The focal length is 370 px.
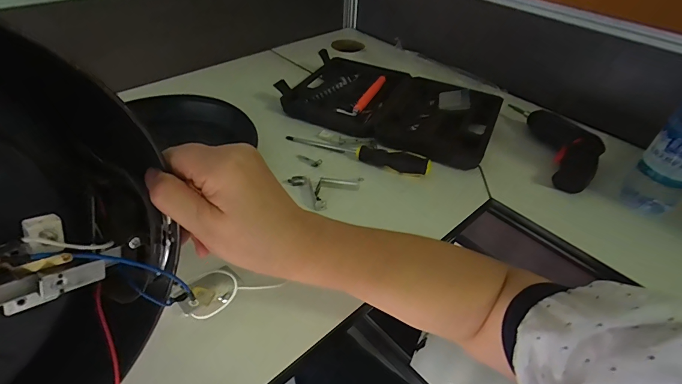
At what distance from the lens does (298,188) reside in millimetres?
497

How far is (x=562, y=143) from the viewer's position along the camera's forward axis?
569 mm

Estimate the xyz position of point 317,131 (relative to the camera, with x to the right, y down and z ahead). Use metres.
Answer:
(-0.038, -0.099, 0.594)

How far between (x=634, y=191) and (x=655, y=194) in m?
0.025

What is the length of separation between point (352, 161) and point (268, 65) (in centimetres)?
43.6

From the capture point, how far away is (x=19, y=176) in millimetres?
177

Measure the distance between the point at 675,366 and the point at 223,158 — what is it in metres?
0.262

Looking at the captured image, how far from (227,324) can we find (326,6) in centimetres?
85.7

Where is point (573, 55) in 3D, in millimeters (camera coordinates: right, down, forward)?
(411, -241, 649)

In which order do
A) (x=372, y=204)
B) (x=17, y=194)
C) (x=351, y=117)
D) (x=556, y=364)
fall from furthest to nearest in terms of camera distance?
(x=351, y=117) > (x=372, y=204) > (x=556, y=364) > (x=17, y=194)

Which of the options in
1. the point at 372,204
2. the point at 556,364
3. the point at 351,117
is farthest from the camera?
the point at 351,117

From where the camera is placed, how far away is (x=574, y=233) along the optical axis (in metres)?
0.533

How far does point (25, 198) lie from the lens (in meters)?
0.182

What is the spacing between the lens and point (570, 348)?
8.84 inches

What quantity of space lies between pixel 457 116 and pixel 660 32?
28.2 cm

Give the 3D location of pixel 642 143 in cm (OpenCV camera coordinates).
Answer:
(48.2, -7.8, 58.8)

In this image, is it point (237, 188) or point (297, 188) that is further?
point (297, 188)

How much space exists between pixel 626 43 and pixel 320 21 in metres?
0.690

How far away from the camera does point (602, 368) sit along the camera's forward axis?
212 mm

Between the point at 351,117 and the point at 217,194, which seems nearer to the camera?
the point at 217,194

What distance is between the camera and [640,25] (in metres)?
0.516

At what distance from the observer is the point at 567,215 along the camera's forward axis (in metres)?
0.520

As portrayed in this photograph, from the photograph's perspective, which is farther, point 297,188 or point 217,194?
point 297,188
